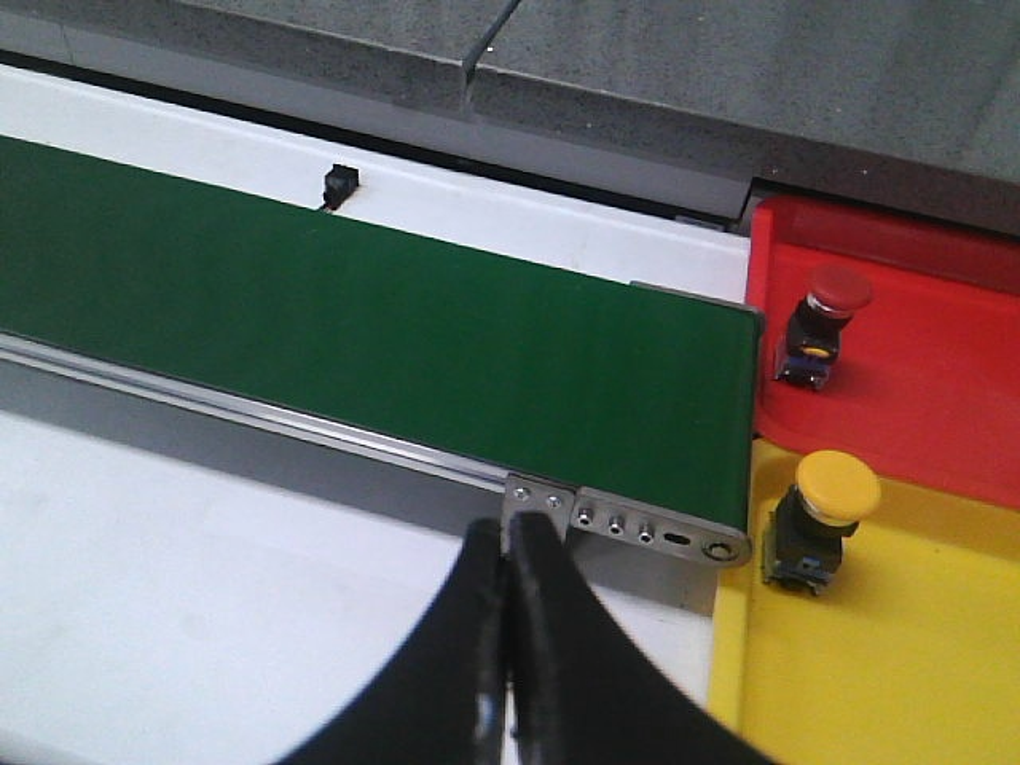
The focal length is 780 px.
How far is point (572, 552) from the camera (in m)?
0.414
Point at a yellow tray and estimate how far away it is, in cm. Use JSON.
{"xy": [890, 668], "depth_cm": 38.0}
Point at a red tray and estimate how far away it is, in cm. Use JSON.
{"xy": [918, 399], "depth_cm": 50.5}
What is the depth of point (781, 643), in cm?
38.4
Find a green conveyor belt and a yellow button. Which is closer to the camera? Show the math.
Green conveyor belt: at (515, 365), depth ≈ 40.8 cm
Yellow button: at (837, 485), depth ≈ 35.8 cm
Depths: 35.8 < 40.8
Closer: yellow button
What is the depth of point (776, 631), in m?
0.388
